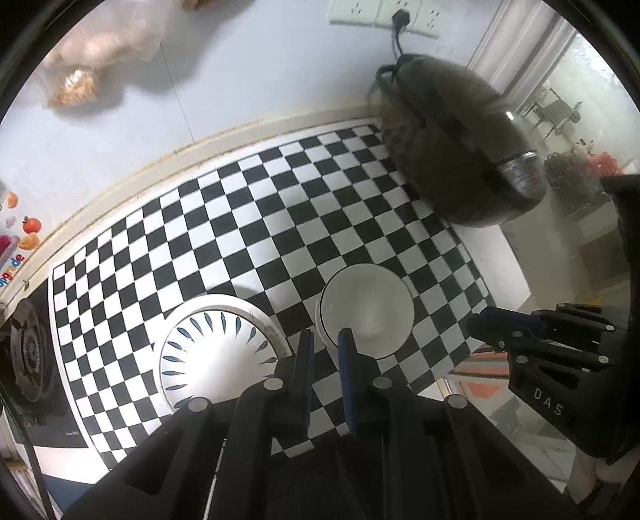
**Question:** What is the direct line distance between the black-and-white checkered cloth near (248, 223) and point (323, 144)?
**Answer:** ~0.225 m

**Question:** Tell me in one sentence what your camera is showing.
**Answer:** A wide-angle view looks down on a kitchen counter with a black-and-white checkered surface, a patterned plate, a plain white bowl and a dark rounded appliance, with black gripper parts in front.

**Question:** Is the dark rice cooker near (459, 140) farther from the camera than point (130, 248)? Reply YES or NO.
**Answer:** NO

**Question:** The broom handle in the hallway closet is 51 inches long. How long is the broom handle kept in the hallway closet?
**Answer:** 51 inches

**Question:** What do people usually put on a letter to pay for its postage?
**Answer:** A stamp

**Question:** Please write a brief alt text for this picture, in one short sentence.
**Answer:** Black gripper fingers reach toward white dishes on a checkered kitchen counter.

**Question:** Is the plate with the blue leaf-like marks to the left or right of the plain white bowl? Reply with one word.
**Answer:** Left

